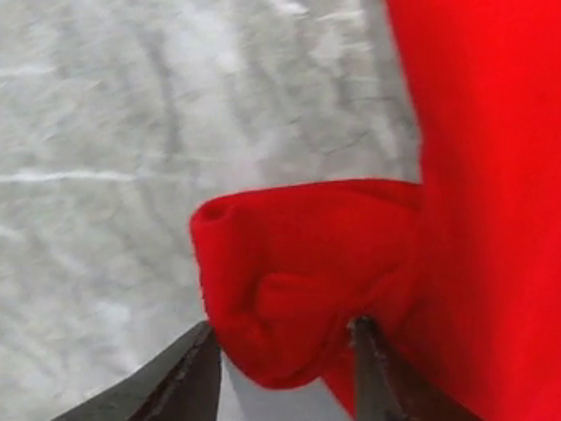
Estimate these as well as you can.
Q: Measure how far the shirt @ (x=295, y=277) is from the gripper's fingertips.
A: 1.6 centimetres
